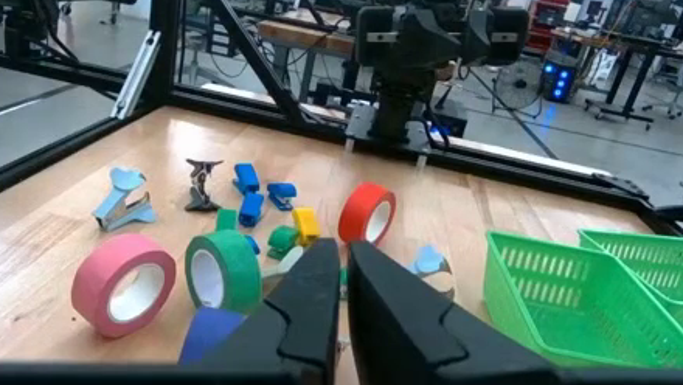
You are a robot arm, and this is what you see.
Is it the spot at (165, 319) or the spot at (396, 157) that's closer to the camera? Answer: the spot at (165, 319)
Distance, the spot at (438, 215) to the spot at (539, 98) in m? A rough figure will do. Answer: approximately 4.34 m
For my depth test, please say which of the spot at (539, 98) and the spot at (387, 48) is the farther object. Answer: the spot at (539, 98)
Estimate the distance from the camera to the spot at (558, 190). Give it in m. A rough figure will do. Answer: approximately 0.75 m
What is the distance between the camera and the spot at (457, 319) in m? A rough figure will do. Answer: approximately 0.07 m
